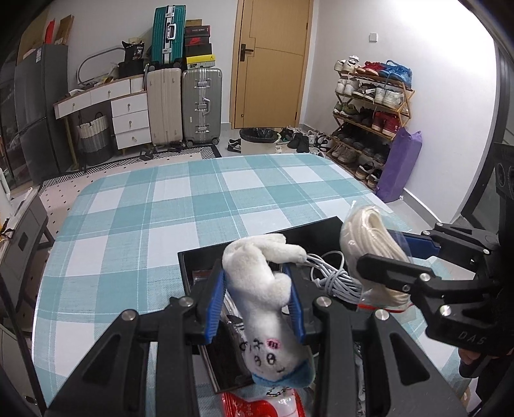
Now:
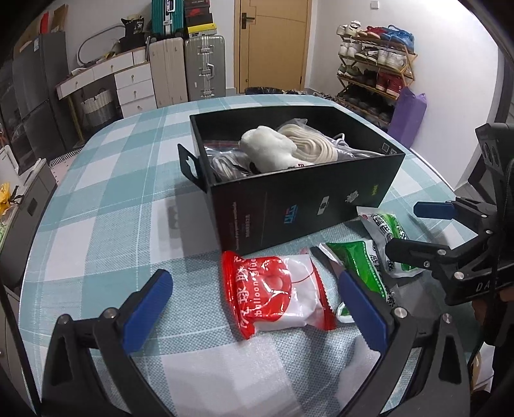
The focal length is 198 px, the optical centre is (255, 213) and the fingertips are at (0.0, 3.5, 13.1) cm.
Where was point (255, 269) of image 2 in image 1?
[250, 411]
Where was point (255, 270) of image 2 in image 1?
[250, 411]
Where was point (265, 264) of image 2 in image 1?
[257, 406]
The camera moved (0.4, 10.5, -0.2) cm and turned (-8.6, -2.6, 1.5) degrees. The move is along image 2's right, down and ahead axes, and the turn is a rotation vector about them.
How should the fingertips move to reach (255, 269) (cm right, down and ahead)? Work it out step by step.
Same point in image 1: (250, 411)
Lens distortion: too large to triangulate
Depth ≈ 11.9 cm
Right of the camera = (x − centre x) × depth / focal length = (255 − 255) × 11.9 / 198 = 0.0 cm
Down from the camera = (y − centre y) × depth / focal length = (269 − 213) × 11.9 / 198 = 3.4 cm
Offset = (right, down, depth) − fingertips = (0.0, 3.4, 11.9) − (0.0, 3.5, 13.1) = (0.0, -0.1, -1.2) cm
Between the fingers? yes
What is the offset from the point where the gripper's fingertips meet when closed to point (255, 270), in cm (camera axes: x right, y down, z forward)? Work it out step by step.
Same point in image 1: (250, 411)
Lens distortion: too large to triangulate
Depth ≈ 11.8 cm
Right of the camera = (x − centre x) × depth / focal length = (255 − 255) × 11.8 / 198 = 0.0 cm
Down from the camera = (y − centre y) × depth / focal length = (270 − 213) × 11.8 / 198 = 3.4 cm
Offset = (right, down, depth) − fingertips = (0.0, 3.4, 11.8) − (0.0, 3.5, 13.1) = (0.0, -0.1, -1.3) cm
Between the fingers? yes
